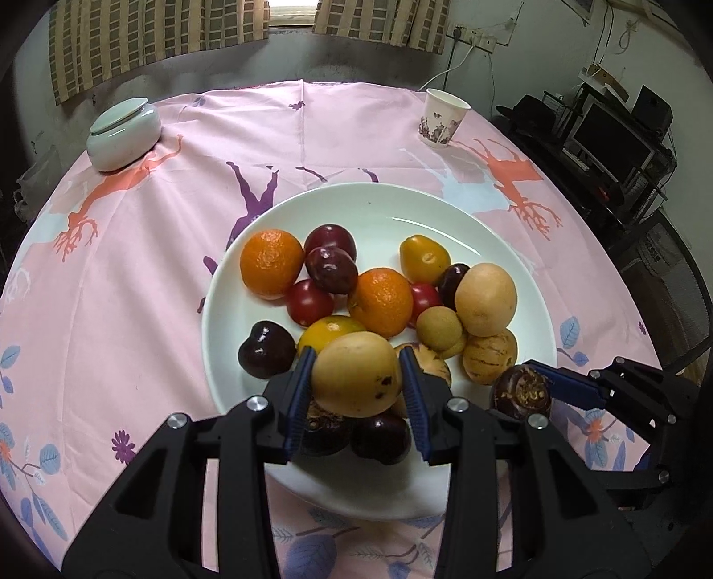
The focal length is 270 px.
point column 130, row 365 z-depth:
5.8 inches
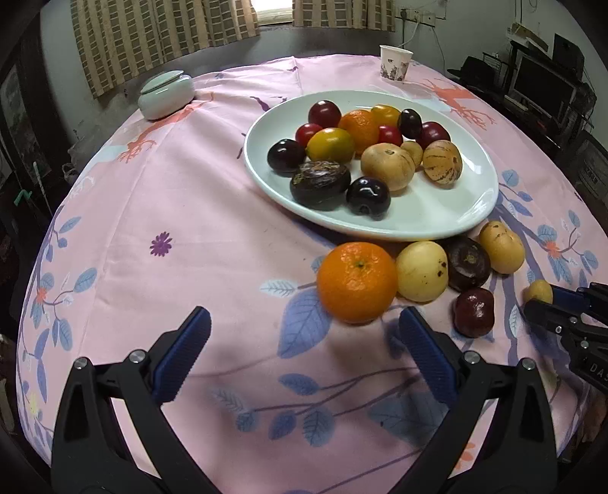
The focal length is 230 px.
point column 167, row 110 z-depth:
15.0 inches
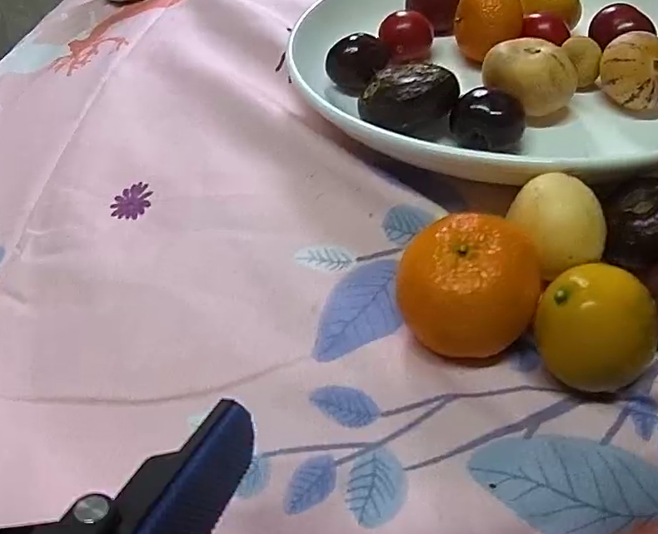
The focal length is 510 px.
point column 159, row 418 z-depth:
6.8 inches
